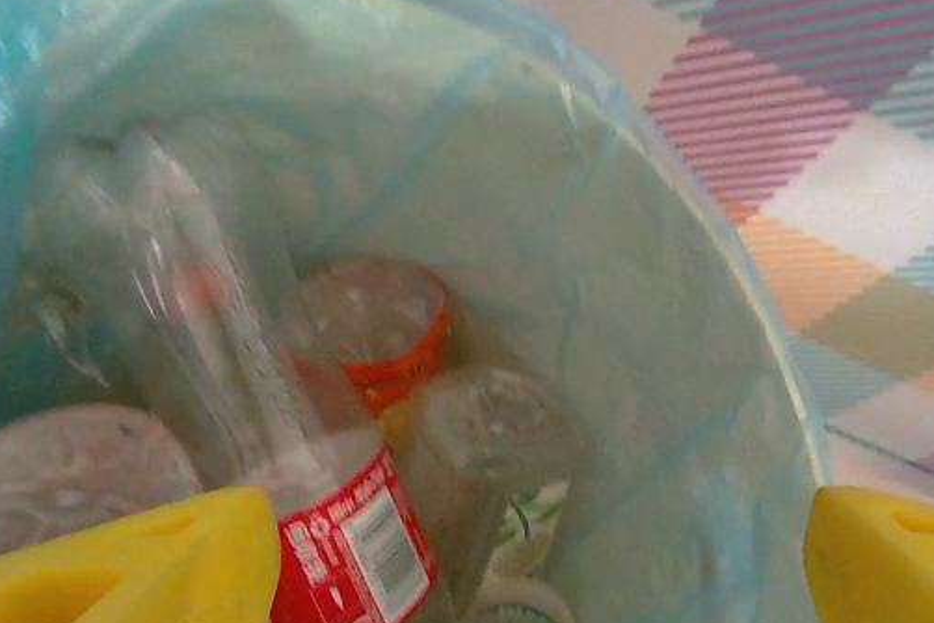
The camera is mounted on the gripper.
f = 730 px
Relative to my gripper, is the light teal liner seen at (696,341) on the left or the right?
=> right
Along the approach direction, how far must the gripper still advance to reach the light teal liner seen at (696,341), in cm?
=> 10.6
